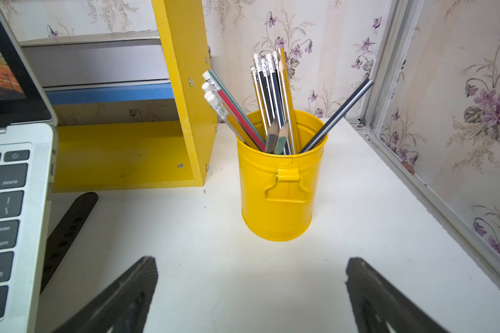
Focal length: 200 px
1. Determine the vertical component, in the gripper camera image, of the laptop lid's offset from the gripper's pointing line. [inches] Digits only. Use signs: + is up.
+2.1
2. Do we move right or left to line up with the laptop lid?
left
3. Along the approach direction, how far must the gripper still advance to reach the laptop lid in inches? Digits only.
3.1
